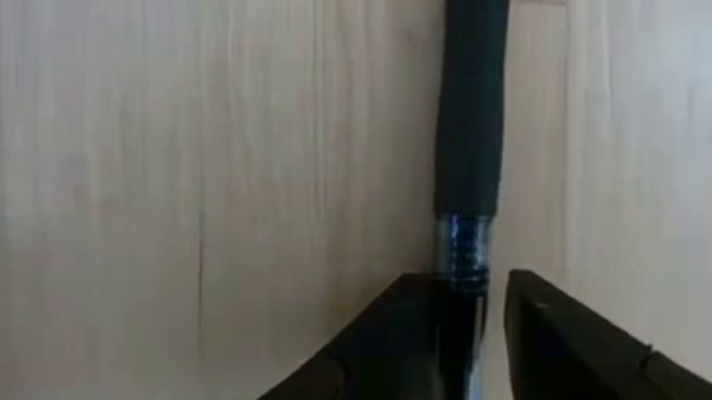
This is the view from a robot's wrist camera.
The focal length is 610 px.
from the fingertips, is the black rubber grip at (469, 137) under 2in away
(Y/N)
Y
